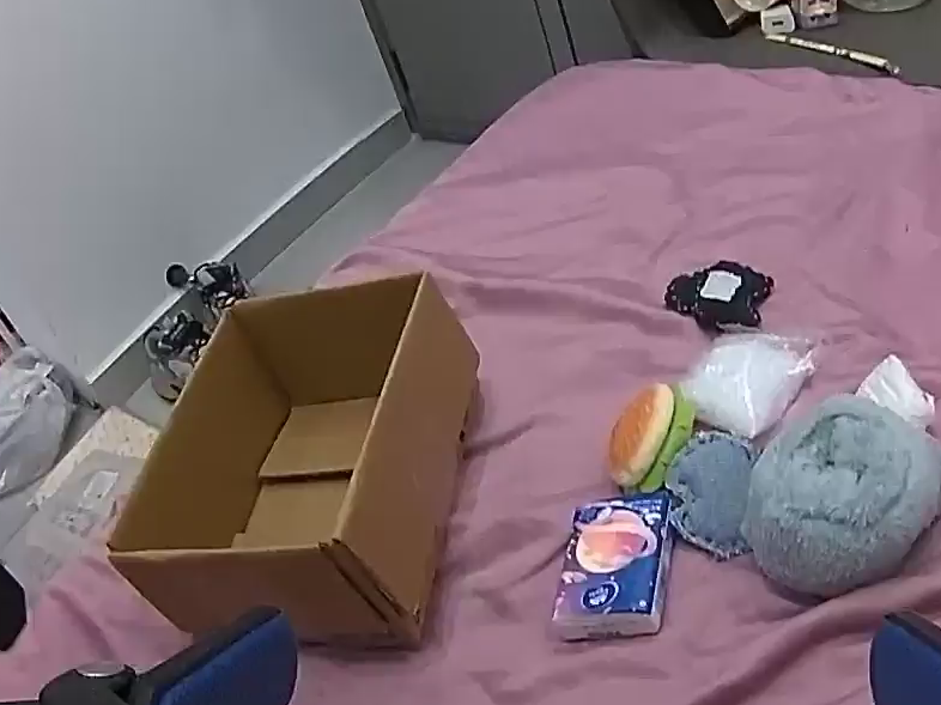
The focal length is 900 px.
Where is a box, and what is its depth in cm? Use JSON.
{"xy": [301, 472], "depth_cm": 56.3}
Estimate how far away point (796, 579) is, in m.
0.388
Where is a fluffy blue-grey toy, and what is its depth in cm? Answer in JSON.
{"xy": [845, 488], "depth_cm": 37.1}
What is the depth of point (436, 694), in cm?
43.4
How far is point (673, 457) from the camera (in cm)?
46.3
